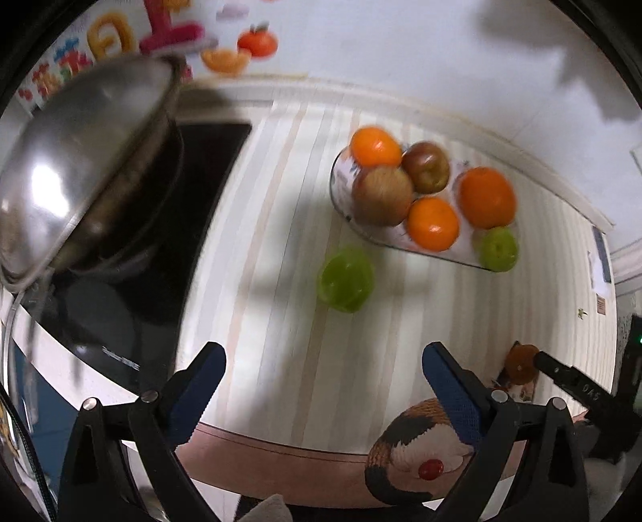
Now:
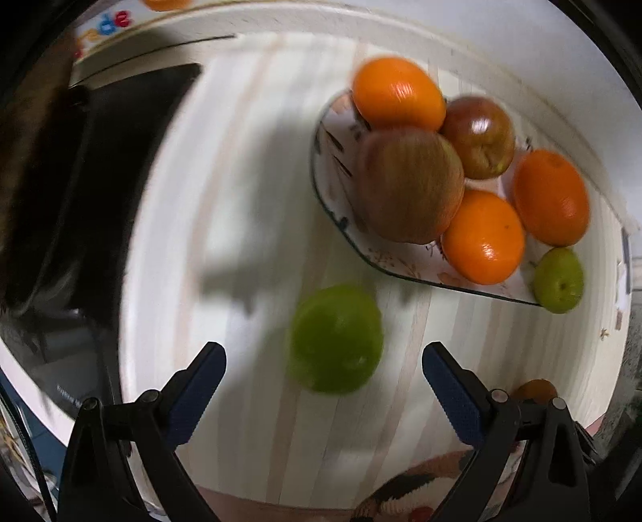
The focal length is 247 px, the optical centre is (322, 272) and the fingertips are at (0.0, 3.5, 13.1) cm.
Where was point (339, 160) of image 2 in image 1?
[344, 187]
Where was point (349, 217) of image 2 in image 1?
[351, 216]
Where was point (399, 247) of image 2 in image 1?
[380, 231]
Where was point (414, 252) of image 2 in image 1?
[389, 233]
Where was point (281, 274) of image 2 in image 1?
[311, 258]
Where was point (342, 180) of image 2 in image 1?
[346, 197]
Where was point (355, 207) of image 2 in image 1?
[353, 211]
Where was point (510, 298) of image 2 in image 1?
[460, 262]
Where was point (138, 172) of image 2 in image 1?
[211, 199]
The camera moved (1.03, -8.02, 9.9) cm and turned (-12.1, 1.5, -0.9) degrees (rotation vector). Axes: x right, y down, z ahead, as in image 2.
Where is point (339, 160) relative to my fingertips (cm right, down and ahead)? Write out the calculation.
Match in image 1: (344, 187)
Lens distortion: small
With the camera's turn undone = (344, 187) rotated by (12.1, -1.5, 0.9) degrees = (341, 124)
Disparity in y = 124 − 160 = -36 px
Pixels from centre = 124 − 272 = -148 px
Depth = (focal length × move down − pixels from centre × move ahead) / disparity = (247 × (-8.02) − (-148) × 9.9) / (-36) = (-1980.94 − (-1465.2)) / (-36) = -515.74 / (-36) = 14.3 cm
Right of the camera ≈ 1.1 cm
Down from the camera ≈ -6.9 cm
Offset = (right, down, depth) − fingertips = (1.1, -6.9, 14.3) − (0.0, 3.5, 13.1) = (1.1, -10.4, 1.2) cm
Between the fingers? no
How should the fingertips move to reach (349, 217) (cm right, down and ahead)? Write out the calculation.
Match in image 1: (351, 216)
Lens distortion: small
With the camera's turn undone = (351, 216) rotated by (12.1, -1.5, 0.9) degrees = (348, 158)
Disparity in y = 158 − 217 = -59 px
Pixels from centre = 158 − 272 = -114 px
Depth = (focal length × move down − pixels from centre × move ahead) / disparity = (247 × (-8.02) − (-114) × 9.9) / (-59) = (-1980.94 − (-1128.6)) / (-59) = -852.34 / (-59) = 14.4 cm
Right of the camera = (x − centre x) × depth / focal length = (349 − 322) × 14.4 / 247 = 1.6 cm
Down from the camera = (y − centre y) × depth / focal length = (217 − 272) × 14.4 / 247 = -3.2 cm
Offset = (right, down, depth) − fingertips = (1.6, -3.2, 14.4) − (0.0, 3.5, 13.1) = (1.6, -6.7, 1.3) cm
Between the fingers? no
